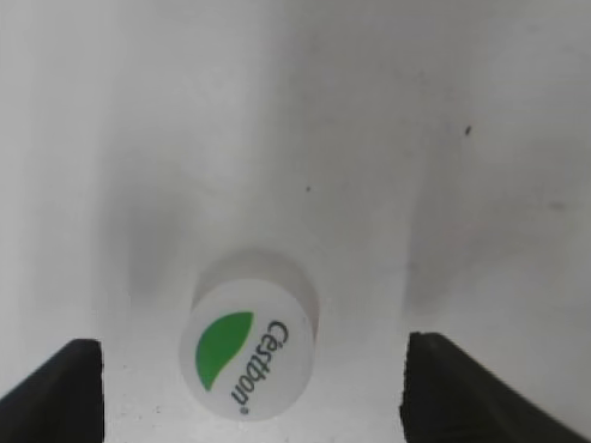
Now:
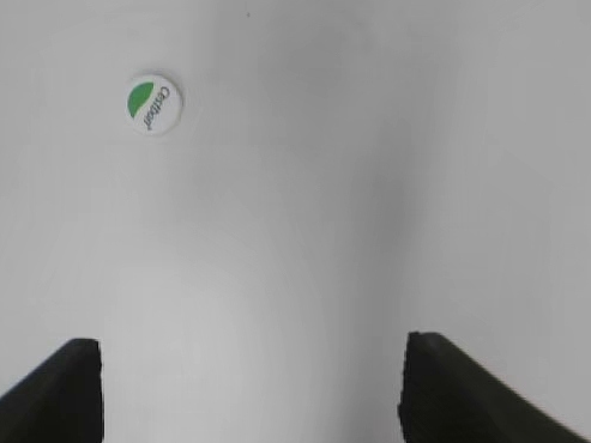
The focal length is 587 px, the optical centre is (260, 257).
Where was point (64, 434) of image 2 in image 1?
on the gripper
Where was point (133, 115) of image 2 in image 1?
[209, 384]
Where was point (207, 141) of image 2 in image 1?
[369, 411]
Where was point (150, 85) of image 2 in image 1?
[245, 318]
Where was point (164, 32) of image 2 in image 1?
[269, 192]
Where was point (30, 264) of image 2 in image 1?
out of view
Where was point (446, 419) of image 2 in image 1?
on the gripper
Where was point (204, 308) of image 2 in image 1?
out of view
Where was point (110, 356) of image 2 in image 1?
out of view
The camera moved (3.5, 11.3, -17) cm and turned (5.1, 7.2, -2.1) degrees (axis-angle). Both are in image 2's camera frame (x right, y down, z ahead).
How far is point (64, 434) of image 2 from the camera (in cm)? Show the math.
Match in image 1: it moves with the camera, so can't triangulate
Estimated depth ≈ 9.8 cm
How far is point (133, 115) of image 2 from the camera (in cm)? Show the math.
Match in image 1: (209, 384)
Lens distortion: small
Corrected for the turn = (209, 384) rotated by (-5.1, -7.2, 2.1) degrees = (125, 440)
Parallax in y = 440 − 115 = 325 px
Pixels from centre = 440 − 257 = 183 px
Depth = (focal length × move down − pixels from centre × move ahead) / parallax = (587 × 11.3 − 183 × (-17)) / 325 = (6633.1 − (-3111)) / 325 = 9744.1 / 325 = 30.0 cm
